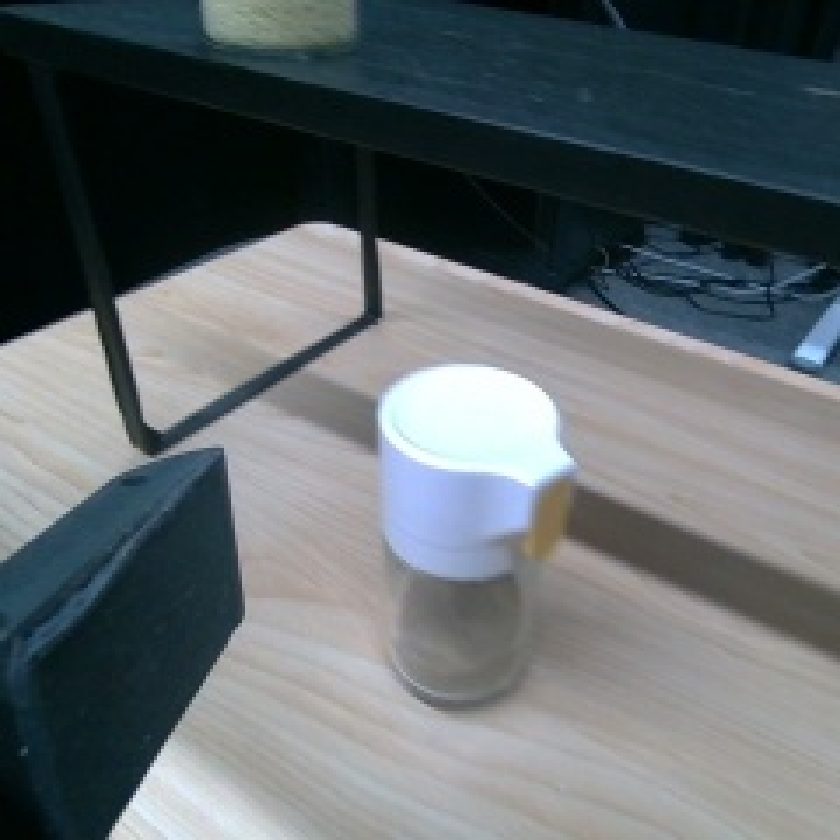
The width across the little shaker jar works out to 6.0 centimeters.
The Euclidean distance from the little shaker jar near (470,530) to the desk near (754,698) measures 15.2 centimeters.
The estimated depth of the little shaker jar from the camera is 23.3 centimeters.
